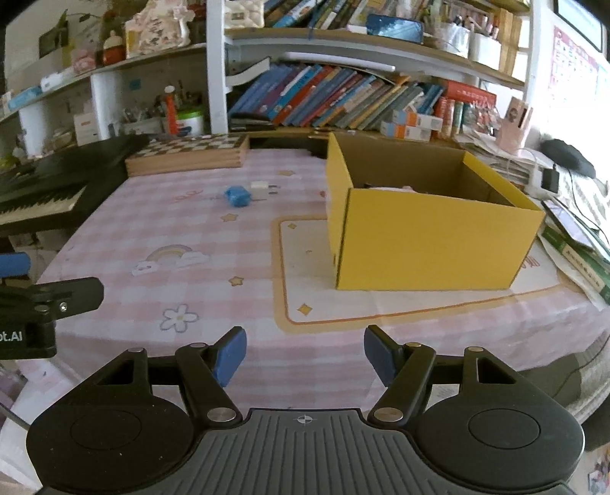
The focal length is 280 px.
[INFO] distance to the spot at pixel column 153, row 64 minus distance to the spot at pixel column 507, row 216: 47.3 centimetres
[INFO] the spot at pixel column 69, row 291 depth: 10.4 centimetres
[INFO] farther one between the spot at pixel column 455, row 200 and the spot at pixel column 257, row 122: the spot at pixel column 257, row 122
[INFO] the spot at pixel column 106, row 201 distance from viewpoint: 46.4 centimetres
